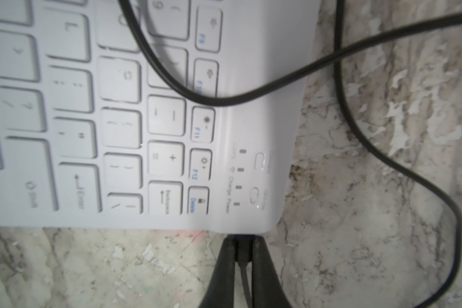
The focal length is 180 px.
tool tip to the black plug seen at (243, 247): 3 millimeters
